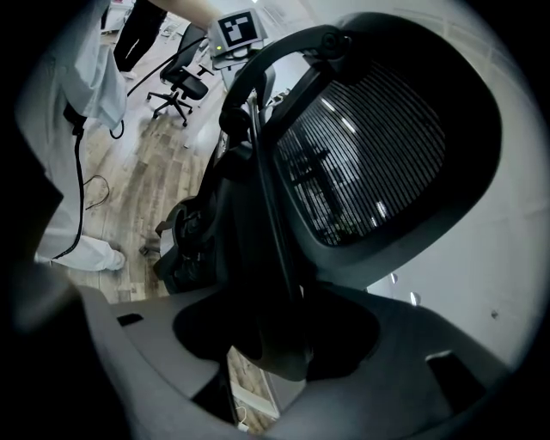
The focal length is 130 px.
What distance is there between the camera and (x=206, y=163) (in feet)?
4.346

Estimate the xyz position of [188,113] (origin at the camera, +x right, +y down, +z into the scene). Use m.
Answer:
(-1.195, -1.454, 1.289)

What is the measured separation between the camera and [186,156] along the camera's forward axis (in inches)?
44.55

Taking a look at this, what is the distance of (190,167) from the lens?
113.5 cm

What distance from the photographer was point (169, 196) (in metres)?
0.887

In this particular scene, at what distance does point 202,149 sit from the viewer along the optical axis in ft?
4.370

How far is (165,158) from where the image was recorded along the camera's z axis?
925 mm

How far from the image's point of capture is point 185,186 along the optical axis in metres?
1.032

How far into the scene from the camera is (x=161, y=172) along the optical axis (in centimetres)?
86.5

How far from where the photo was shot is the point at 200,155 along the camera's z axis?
1284mm
